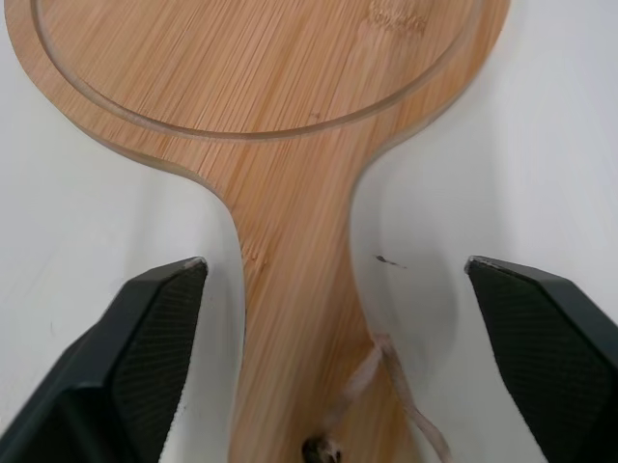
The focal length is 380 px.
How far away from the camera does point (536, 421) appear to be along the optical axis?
75 millimetres

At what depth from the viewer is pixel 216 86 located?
126 mm

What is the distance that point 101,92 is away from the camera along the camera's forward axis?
0.417 feet

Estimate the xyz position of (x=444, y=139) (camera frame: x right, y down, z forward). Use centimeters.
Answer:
(4.8, -3.4, 13.2)

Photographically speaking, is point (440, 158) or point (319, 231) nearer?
point (319, 231)

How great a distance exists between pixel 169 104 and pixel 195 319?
76mm

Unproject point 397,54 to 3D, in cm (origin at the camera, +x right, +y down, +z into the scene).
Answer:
(3.0, -6.1, 12.8)

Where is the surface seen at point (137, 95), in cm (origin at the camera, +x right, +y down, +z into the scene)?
(-5.7, -4.7, 12.7)

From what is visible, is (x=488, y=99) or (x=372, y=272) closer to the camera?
(x=372, y=272)

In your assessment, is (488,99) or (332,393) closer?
(332,393)

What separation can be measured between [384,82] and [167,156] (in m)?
0.074

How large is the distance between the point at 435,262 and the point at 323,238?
0.036 m

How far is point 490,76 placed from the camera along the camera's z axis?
0.469 feet

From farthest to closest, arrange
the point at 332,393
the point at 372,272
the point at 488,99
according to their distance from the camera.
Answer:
1. the point at 488,99
2. the point at 372,272
3. the point at 332,393

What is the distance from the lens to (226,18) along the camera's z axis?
133mm

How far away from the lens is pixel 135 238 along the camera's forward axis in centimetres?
11.9

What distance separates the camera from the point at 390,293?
0.362 ft

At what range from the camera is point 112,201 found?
0.124 metres

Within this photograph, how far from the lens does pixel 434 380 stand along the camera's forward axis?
0.326ft

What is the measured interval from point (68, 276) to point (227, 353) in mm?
56

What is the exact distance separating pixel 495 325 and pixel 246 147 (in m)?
0.085

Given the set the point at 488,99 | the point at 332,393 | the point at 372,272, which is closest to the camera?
the point at 332,393

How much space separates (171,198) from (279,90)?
50 mm
